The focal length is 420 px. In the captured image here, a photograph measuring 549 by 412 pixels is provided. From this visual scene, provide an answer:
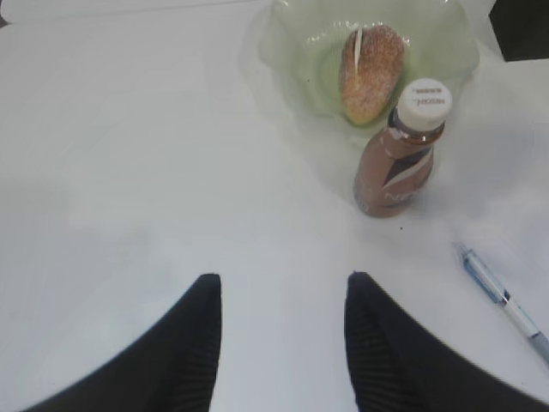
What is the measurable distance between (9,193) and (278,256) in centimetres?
28.9

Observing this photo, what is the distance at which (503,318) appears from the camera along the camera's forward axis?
365mm

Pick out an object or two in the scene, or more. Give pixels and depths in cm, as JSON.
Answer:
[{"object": "plate", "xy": [292, 51], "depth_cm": 46.7}, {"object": "pen holder", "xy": [523, 26], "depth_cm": 43.8}]

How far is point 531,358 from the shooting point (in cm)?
35.2

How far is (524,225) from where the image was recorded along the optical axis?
1.302ft

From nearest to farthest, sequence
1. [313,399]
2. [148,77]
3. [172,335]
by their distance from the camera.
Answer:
[172,335] < [313,399] < [148,77]

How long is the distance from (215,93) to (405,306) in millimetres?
298

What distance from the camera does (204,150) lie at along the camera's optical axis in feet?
1.470

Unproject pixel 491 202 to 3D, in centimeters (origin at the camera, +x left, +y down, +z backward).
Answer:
(-20.7, 1.0, -40.8)

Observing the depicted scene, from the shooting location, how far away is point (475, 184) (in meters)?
0.416

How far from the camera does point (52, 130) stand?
46.9 centimetres

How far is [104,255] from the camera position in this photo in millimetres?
409

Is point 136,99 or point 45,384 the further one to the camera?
point 136,99

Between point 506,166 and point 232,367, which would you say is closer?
point 232,367

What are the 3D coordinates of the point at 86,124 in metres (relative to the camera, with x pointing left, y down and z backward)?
(0.209, -0.075, -0.470)

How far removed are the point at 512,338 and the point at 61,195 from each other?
1.456ft

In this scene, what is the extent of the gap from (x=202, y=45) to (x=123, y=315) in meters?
0.314

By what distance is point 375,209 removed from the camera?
15.11 inches
